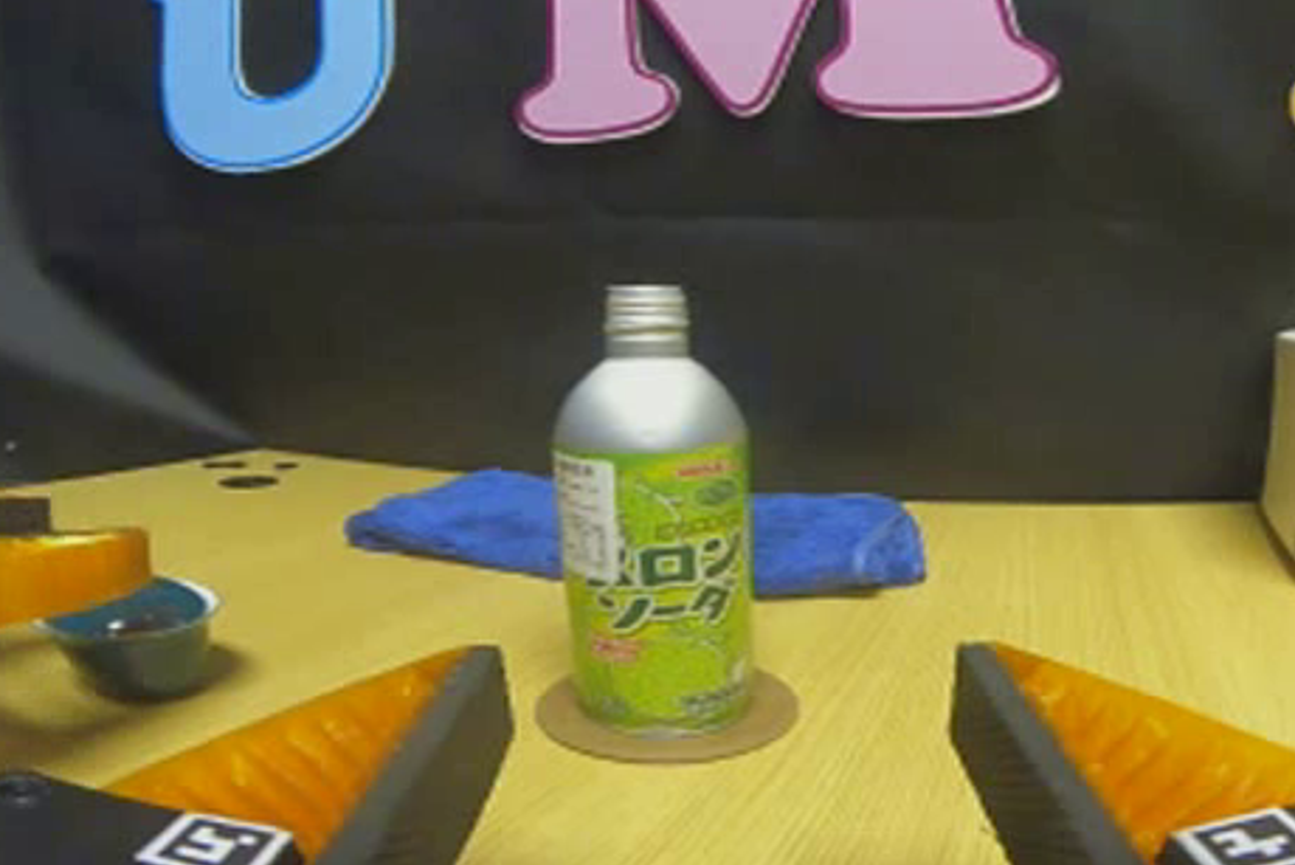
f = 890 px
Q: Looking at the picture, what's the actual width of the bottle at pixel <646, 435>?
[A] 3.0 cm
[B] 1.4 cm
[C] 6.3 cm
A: [C] 6.3 cm
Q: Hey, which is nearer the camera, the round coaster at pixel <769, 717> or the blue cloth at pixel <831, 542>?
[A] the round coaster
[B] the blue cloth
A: [A] the round coaster
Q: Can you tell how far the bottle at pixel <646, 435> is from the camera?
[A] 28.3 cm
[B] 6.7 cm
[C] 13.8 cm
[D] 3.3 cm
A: [A] 28.3 cm
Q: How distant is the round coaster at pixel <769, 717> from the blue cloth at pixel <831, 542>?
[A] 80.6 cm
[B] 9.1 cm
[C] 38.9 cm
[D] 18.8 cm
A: [D] 18.8 cm
